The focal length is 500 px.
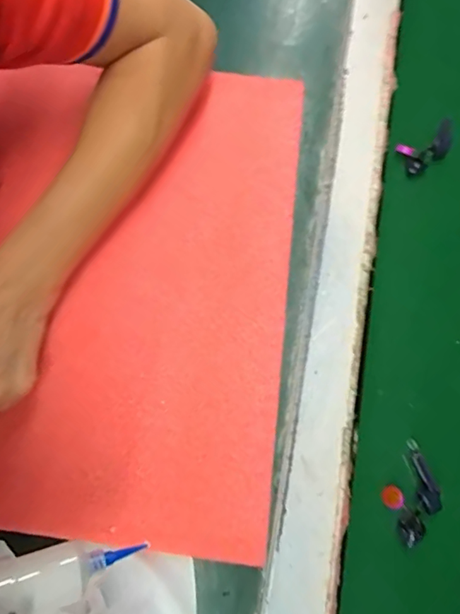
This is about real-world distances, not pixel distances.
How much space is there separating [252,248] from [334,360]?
0.094 meters

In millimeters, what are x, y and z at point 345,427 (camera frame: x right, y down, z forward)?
(74, 77, 328)

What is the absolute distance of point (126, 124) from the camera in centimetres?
31.7

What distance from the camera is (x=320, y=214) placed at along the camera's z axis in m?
0.366

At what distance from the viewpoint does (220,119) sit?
37.2 centimetres

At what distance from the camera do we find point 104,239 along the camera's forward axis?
33.7 cm

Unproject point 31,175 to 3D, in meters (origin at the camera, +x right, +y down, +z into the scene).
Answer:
(-0.150, -0.099, 0.366)

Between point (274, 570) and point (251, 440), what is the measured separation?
2.94 inches

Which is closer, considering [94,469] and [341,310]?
[94,469]

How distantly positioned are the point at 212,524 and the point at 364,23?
405mm

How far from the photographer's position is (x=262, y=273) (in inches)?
13.47

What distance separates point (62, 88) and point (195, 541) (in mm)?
330

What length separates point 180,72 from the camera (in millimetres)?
317

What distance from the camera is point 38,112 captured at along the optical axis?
0.367 meters

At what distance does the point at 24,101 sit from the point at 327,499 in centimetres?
35.2

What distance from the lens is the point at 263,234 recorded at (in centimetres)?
35.0

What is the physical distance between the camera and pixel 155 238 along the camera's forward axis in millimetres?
342

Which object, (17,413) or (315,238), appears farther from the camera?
(315,238)

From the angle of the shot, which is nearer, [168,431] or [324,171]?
[168,431]

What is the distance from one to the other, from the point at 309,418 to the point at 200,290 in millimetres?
109

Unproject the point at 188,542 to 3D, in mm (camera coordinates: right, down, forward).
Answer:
(-24, 137, 298)
